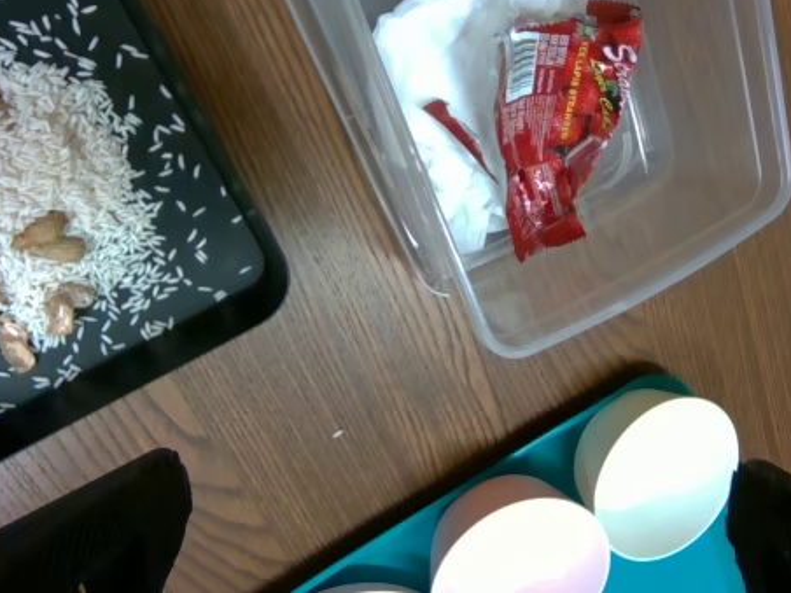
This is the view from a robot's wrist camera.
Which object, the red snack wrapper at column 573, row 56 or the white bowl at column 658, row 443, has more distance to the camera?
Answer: the white bowl
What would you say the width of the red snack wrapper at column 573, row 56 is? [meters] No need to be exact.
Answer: 0.06 meters
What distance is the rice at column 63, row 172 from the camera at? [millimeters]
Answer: 255 millimeters
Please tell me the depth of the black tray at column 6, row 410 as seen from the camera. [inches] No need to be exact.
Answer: 11 inches
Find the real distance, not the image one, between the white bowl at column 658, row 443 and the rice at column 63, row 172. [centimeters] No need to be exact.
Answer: 36 centimeters
